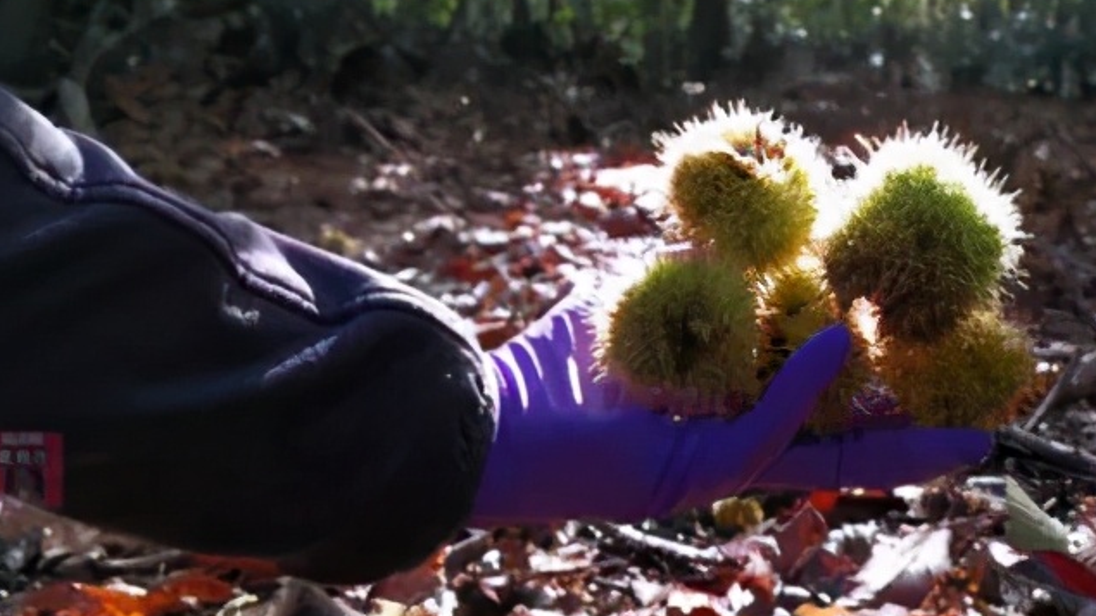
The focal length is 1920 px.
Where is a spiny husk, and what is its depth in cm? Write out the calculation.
Location: (924, 237)
Endpoints: (898, 337), (948, 137)
Size in pixels = sqrt((948 - 898)**2 + (337 - 137)**2) = 206 px
Actual size ~ 7.4 cm
Depth = focal length * actual size / size in pixels = 1920 * 7.4 / 206 = 69.0 cm
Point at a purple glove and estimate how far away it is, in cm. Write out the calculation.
Location: (672, 454)
Endpoints: (501, 433), (988, 449)
Size in pixels = sqrt((988 - 501)**2 + (449 - 433)**2) = 487 px
Actual size ~ 19.9 cm
Depth = focal length * actual size / size in pixels = 1920 * 19.9 / 487 = 78.5 cm
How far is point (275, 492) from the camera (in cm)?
74.5
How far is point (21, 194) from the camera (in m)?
0.69
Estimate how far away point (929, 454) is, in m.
0.72
